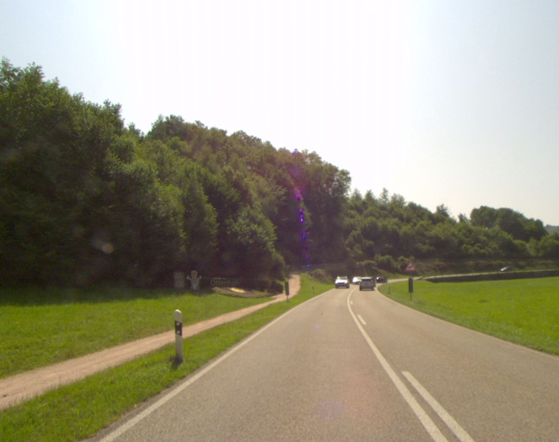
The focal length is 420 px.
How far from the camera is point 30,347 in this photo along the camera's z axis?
34.5ft

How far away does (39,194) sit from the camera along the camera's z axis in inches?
1295

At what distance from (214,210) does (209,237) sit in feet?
30.7

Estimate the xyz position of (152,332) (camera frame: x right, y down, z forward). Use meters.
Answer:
(-4.34, 3.86, 14.30)

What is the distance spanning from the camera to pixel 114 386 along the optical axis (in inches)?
247

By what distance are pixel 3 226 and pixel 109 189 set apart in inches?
286

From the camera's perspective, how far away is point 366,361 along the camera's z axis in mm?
8252

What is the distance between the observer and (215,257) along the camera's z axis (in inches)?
1882

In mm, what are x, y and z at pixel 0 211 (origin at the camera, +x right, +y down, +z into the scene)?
(-17196, -334, 27816)

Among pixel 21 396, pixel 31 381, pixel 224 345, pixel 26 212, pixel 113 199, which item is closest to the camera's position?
pixel 21 396

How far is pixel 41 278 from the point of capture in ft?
99.9

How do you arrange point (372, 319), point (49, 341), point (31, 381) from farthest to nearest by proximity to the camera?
1. point (372, 319)
2. point (49, 341)
3. point (31, 381)

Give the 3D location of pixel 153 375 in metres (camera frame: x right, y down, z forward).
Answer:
(-2.16, 2.68, 7.09)

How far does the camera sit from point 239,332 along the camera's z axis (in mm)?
13503

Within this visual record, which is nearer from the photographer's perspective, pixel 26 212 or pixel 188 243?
pixel 26 212

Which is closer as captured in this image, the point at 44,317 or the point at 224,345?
the point at 224,345

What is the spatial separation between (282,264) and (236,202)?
1335cm

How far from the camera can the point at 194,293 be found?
3652cm

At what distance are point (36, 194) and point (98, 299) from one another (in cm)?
1115

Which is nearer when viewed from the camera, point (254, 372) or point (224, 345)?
point (254, 372)

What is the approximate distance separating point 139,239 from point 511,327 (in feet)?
89.5

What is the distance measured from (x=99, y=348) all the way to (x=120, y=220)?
23145mm

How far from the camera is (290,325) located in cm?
1562
